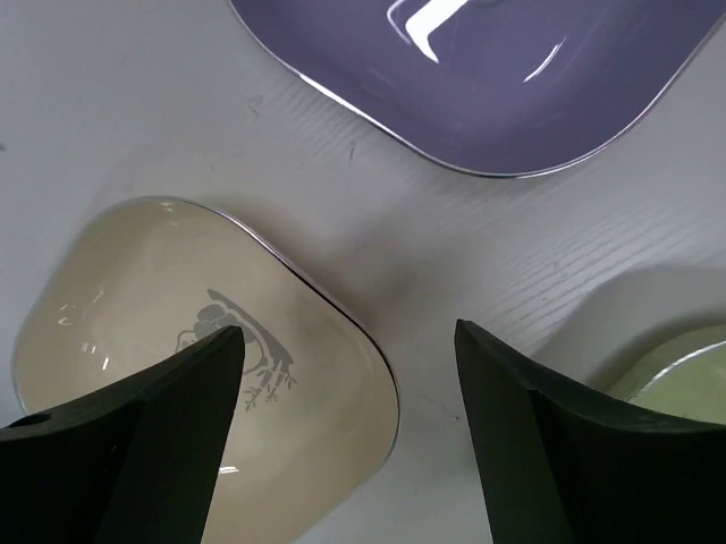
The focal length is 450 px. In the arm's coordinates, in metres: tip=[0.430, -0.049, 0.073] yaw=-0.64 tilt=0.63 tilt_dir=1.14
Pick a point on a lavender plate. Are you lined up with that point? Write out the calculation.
Lavender plate: at (497, 87)
Spot straight below the gripper: (368, 295)
Offset right in the picture ~ 0.047 m
Offset up in the picture ~ 0.079 m
Picture right, in the arm's axes = (cos(yaw), sin(yaw)) = (cos(-0.64), sin(-0.64)) = (0.802, -0.597)
Picture up, in the arm's axes = (-sin(yaw), cos(yaw)) = (0.597, 0.802)
Move = offset right * picture right + offset up * picture up = 0.047 * (0.802, -0.597) + 0.079 * (0.597, 0.802) = (0.085, 0.035) m
Goal = tip + move = (0.430, -0.049) + (0.085, 0.035) = (0.515, -0.014) m
Distance to move = sqrt(0.085**2 + 0.035**2) = 0.092 m
Lined up (within 0.02 m)? 0.092 >= 0.02, so no
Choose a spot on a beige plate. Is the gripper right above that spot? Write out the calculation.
Beige plate: at (165, 271)
Spot straight below the gripper: (368, 295)
Offset right in the picture ~ -0.092 m
Offset up in the picture ~ 0.009 m
Picture right, in the arm's axes = (cos(yaw), sin(yaw)) = (cos(-0.64), sin(-0.64)) = (0.802, -0.597)
Picture up, in the arm's axes = (-sin(yaw), cos(yaw)) = (0.597, 0.802)
Move = offset right * picture right + offset up * picture up = -0.092 * (0.802, -0.597) + 0.009 * (0.597, 0.802) = (-0.068, 0.062) m
Goal = tip + move = (0.430, -0.049) + (-0.068, 0.062) = (0.362, 0.013) m
Distance to move = sqrt((-0.068)**2 + 0.062**2) = 0.092 m
Lined up (within 0.02 m)? 0.092 >= 0.02, so no
